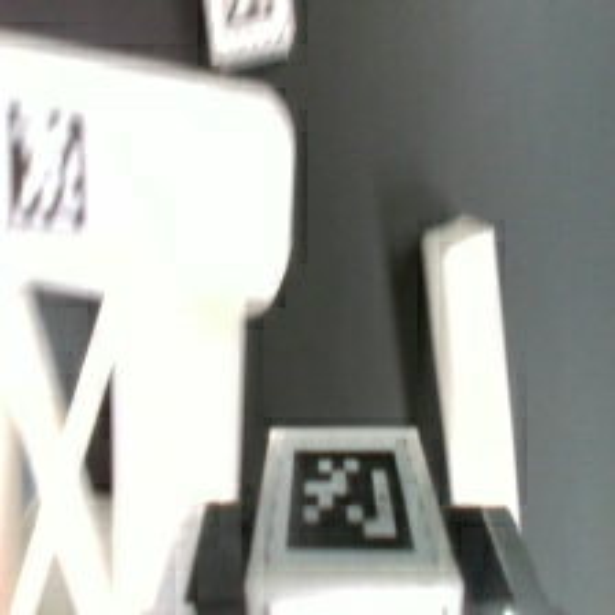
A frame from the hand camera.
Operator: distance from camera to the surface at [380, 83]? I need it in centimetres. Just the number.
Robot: 19.7
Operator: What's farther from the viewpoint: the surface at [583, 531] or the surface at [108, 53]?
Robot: surface at [583, 531]
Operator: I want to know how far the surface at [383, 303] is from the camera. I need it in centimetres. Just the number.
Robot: 21.0
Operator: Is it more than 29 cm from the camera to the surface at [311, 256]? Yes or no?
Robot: no
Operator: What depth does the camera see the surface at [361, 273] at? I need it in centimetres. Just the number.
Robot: 20.8
